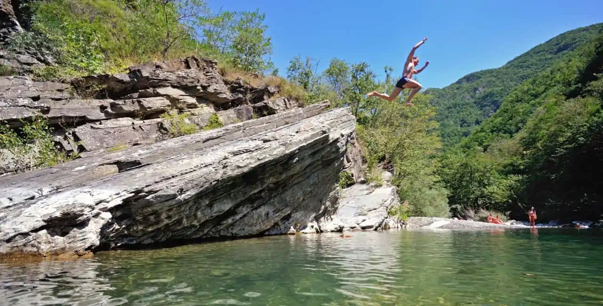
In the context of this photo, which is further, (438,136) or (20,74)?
(438,136)

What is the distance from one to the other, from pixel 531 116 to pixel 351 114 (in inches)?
2481

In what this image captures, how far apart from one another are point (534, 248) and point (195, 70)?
58.1ft

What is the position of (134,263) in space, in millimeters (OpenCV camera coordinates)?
(-3743, 2476, 7285)

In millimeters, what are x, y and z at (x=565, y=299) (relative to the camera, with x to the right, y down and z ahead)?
(3646, 2024, 4496)

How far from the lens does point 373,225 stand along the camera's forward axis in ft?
61.5

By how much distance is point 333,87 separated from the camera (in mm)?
34188

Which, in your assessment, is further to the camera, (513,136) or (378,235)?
(513,136)

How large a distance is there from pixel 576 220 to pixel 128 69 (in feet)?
129

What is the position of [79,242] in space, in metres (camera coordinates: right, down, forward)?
(-5.81, 2.35, 8.52)

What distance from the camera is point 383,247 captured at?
10.4m

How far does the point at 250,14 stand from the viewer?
87.0ft

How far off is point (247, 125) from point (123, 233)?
6546mm

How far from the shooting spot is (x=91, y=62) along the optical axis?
17141 millimetres

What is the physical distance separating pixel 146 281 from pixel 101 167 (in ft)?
22.3

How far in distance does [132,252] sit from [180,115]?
28.8ft

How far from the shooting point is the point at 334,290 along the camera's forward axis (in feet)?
16.2

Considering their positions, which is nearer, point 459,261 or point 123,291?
point 123,291

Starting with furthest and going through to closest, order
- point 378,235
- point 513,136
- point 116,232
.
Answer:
point 513,136 → point 378,235 → point 116,232

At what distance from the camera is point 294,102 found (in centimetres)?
2169

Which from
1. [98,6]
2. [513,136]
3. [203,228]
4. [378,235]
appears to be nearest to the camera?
[203,228]

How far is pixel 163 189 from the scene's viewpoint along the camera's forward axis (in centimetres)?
988

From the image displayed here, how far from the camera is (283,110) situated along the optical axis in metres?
20.1
